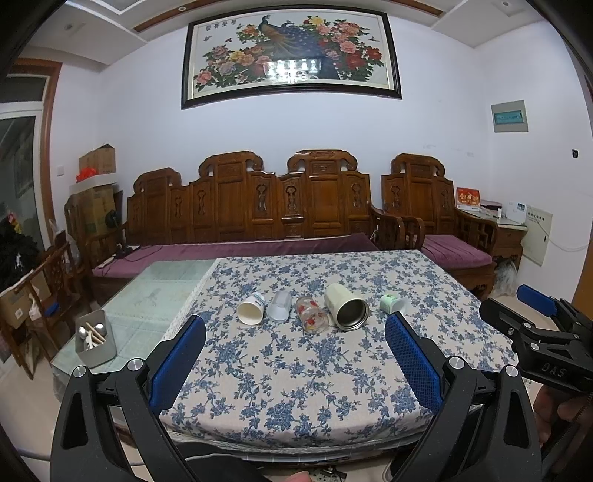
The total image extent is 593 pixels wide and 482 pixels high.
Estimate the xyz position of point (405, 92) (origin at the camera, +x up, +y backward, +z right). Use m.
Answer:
(1.343, -1.406, 0.920)

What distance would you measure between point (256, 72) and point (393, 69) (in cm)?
113.4

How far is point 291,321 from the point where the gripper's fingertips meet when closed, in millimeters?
493

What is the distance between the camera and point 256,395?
372 mm

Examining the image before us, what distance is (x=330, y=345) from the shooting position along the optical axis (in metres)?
0.504

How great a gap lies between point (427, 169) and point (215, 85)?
188.3 centimetres

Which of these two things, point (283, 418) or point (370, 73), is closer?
point (283, 418)

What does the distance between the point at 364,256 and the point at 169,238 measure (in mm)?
1555

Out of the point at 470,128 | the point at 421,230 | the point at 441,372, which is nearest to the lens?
the point at 441,372

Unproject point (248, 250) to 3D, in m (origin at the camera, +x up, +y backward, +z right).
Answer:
(0.014, -1.484, -0.316)

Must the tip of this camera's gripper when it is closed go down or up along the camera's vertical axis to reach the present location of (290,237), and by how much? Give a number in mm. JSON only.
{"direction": "up", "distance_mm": 146}

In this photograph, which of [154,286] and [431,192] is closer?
[154,286]

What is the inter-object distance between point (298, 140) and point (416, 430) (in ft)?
5.823

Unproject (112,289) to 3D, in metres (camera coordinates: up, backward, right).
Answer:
(-0.254, -1.177, -1.269)

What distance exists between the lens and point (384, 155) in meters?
1.598

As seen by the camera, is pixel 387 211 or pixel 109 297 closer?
pixel 109 297

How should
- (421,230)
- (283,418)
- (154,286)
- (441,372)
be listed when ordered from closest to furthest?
(441,372), (283,418), (154,286), (421,230)

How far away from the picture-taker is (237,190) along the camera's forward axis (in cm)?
165.3

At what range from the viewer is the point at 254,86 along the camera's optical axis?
1.429 meters

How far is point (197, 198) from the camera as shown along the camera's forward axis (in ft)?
5.462

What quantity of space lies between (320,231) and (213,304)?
44.76 inches

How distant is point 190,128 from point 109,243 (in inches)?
46.35

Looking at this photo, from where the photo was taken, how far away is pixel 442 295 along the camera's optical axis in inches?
25.44

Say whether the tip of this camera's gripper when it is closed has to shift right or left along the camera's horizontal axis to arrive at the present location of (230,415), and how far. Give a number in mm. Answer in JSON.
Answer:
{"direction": "left", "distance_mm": 119}

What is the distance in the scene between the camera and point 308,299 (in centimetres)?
59.6

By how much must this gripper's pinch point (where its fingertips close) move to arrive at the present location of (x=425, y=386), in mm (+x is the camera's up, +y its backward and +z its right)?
(-18, 63, 51)

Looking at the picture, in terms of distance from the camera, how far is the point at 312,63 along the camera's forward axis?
4.434 ft
